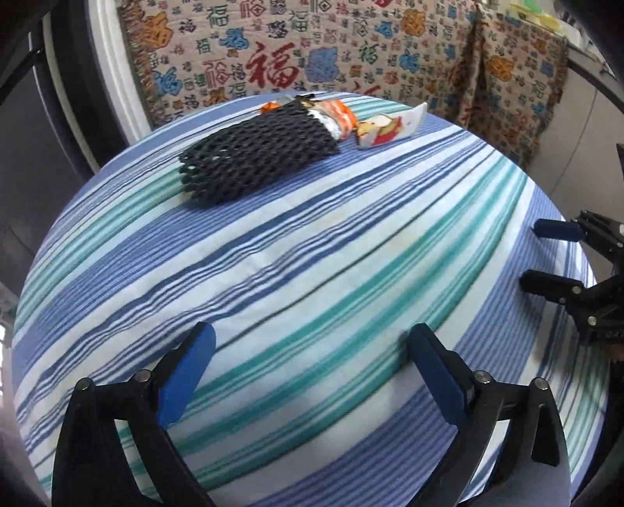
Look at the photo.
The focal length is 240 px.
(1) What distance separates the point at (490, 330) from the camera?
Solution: 109 millimetres
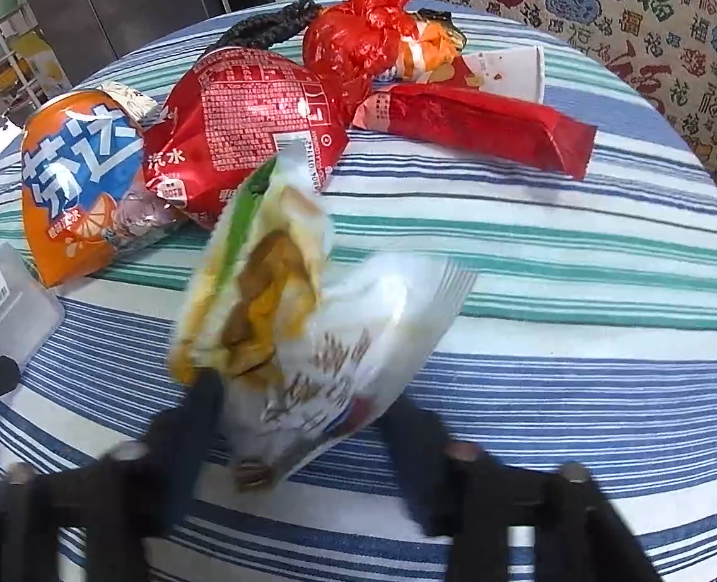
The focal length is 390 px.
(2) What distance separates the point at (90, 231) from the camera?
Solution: 136 millimetres
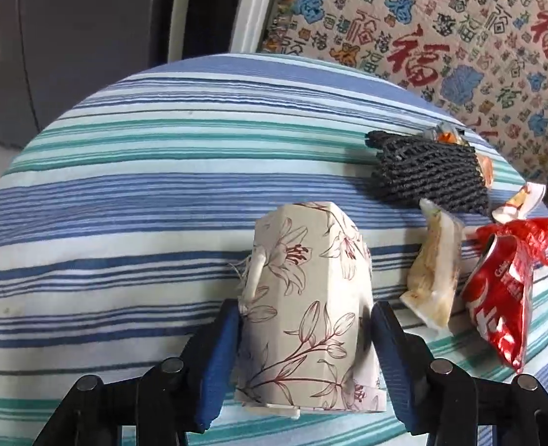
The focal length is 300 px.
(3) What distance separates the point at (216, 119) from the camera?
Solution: 237 millimetres
